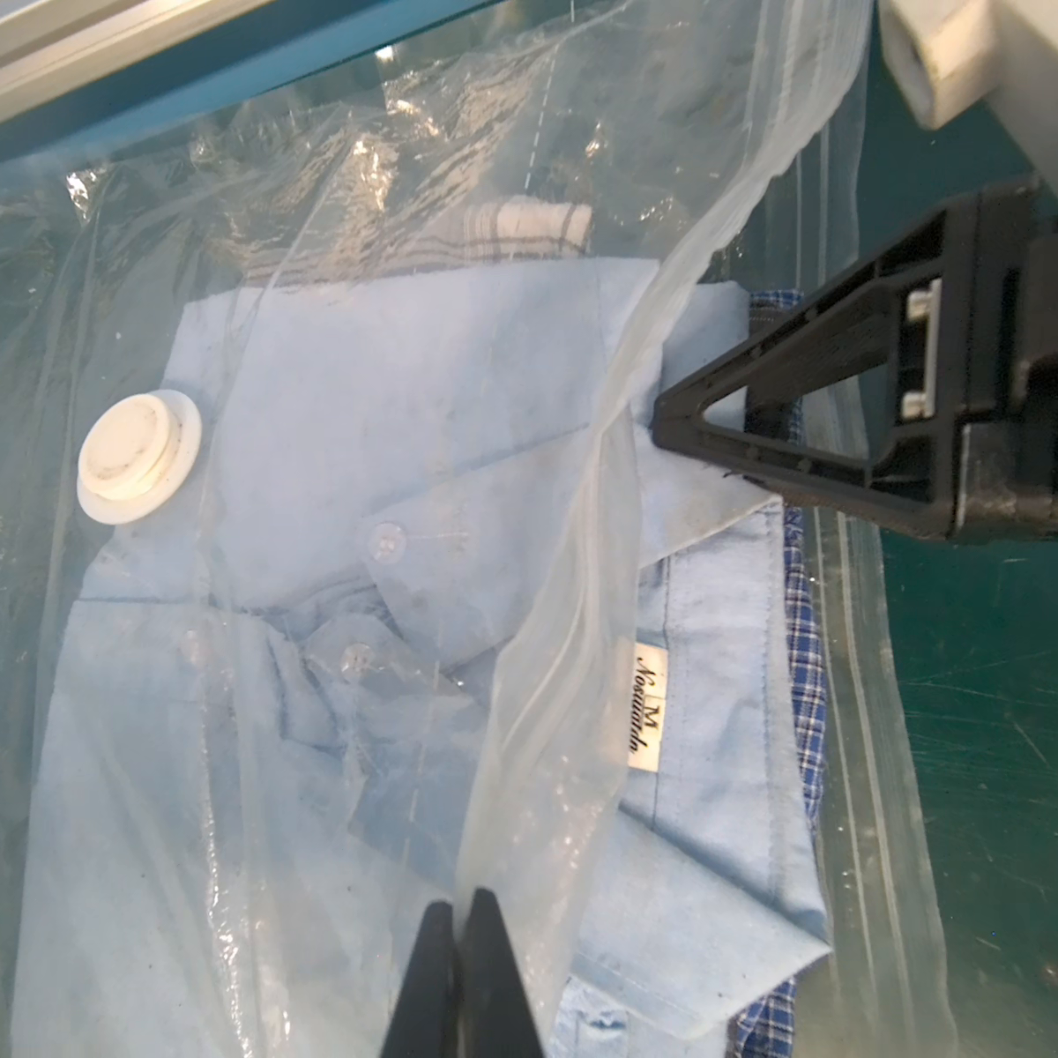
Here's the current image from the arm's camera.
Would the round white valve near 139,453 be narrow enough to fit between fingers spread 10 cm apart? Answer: yes
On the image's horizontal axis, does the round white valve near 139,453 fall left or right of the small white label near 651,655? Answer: left
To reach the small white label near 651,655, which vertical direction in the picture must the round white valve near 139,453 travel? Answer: down
